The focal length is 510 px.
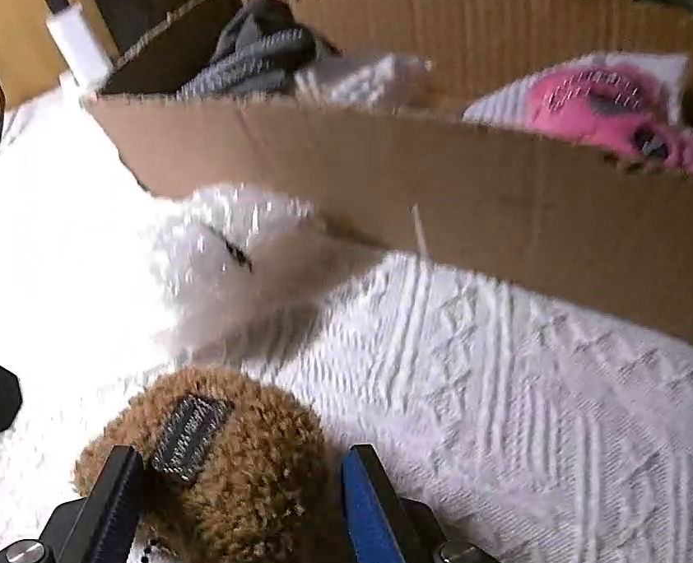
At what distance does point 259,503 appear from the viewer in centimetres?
10.4

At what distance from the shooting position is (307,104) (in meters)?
0.139

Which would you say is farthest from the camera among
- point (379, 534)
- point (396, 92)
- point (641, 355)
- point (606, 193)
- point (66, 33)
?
point (66, 33)

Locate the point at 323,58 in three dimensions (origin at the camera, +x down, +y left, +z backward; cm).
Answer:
(-10.2, 0.7, -21.7)

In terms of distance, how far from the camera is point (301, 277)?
185 mm

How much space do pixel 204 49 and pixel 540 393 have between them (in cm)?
23.3

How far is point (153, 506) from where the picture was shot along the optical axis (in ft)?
0.351

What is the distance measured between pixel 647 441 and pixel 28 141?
1.348 ft

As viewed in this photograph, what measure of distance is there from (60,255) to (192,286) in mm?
115

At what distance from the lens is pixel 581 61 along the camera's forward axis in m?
0.185

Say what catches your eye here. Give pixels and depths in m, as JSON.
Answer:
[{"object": "brown fuzzy pouch", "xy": [224, 486], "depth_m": 0.106}]

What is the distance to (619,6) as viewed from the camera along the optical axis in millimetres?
176

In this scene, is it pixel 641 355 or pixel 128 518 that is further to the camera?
pixel 641 355

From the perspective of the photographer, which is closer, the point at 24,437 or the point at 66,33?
the point at 24,437

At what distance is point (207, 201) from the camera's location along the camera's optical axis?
17.6cm

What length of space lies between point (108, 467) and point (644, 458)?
0.145 meters

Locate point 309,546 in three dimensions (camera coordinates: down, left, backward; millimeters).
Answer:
(62, 7, -107)

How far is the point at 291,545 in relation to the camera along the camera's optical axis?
103 mm
